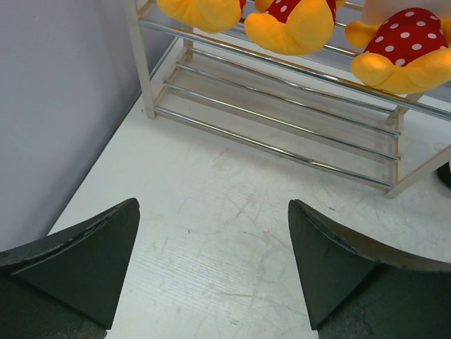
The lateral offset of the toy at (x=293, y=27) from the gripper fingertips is 3 in right.
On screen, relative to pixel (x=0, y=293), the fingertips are higher.
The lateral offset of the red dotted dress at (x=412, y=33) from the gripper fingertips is 8 in right.
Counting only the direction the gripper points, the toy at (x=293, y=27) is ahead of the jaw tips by 9 in.
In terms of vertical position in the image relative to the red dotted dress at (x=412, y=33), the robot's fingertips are further down.
